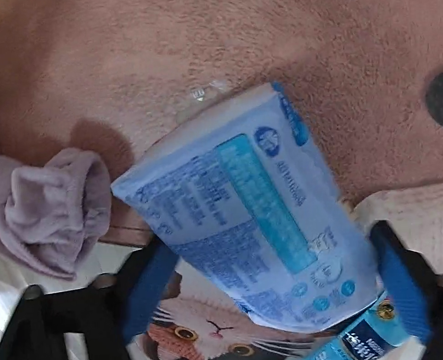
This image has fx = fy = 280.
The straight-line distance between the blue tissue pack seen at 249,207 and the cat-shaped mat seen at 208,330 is 0.126 metres.
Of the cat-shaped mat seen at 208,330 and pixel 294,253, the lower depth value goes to pixel 294,253.
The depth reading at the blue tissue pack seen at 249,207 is 0.090 metres.
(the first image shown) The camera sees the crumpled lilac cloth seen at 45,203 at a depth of 0.109 metres.
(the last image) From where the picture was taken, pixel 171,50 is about 0.109 metres away.
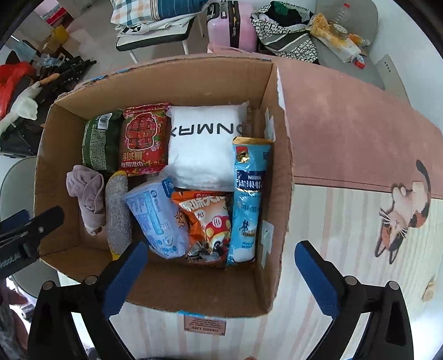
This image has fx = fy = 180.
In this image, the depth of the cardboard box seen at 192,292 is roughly 0.161 metres.
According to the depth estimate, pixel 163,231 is 0.187 metres from the camera.
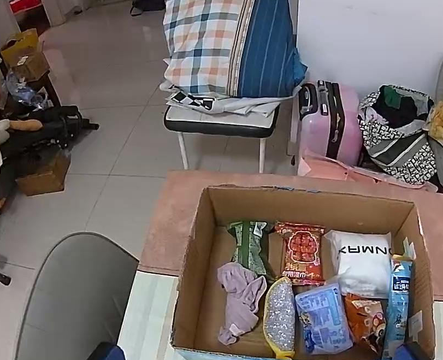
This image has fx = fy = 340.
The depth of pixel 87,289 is 0.496 metres.
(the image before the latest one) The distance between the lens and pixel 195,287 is 0.174 metres.
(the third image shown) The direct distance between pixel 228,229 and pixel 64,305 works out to 0.290 metres.
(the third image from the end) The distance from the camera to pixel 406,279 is 0.075 metres.
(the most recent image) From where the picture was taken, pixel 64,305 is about 0.443 metres away.
